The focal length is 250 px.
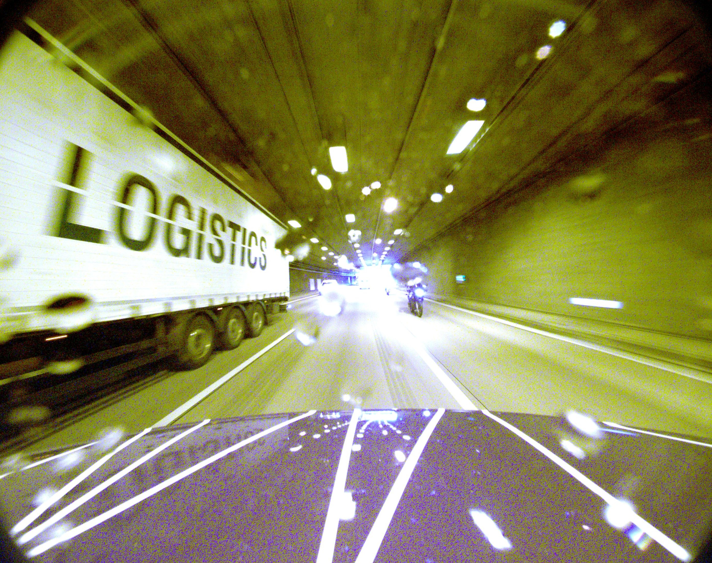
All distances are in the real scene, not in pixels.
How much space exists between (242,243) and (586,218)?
926 cm

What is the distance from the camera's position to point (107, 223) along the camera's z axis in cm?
298

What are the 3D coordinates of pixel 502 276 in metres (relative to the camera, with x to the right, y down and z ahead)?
(6.54, -0.33, 11.29)

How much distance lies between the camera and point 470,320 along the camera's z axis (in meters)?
10.0

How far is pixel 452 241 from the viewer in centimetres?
1739

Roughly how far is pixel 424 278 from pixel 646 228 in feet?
69.0

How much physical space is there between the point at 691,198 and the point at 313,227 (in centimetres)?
1381

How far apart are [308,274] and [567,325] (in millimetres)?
37933

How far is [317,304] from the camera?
18.3m

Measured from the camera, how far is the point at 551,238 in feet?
27.1

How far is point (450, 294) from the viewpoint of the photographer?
18.5 m

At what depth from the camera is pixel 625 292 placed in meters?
6.02

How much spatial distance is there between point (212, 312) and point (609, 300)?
9.50m

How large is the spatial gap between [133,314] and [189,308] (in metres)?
1.05

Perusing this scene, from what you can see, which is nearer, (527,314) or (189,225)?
(189,225)

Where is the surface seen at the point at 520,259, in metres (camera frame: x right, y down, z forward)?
(6.47, -0.96, 9.90)

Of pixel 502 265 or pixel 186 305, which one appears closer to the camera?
pixel 186 305

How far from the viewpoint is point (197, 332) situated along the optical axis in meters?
4.60

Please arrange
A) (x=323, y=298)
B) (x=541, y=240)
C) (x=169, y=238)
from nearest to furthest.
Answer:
(x=169, y=238) → (x=541, y=240) → (x=323, y=298)

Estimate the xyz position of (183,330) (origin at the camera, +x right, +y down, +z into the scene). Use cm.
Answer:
(-297, 79, 427)

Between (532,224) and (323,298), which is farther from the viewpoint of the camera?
(323,298)

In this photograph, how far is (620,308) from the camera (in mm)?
6183

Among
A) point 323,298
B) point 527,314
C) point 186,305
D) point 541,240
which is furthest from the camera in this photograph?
point 323,298
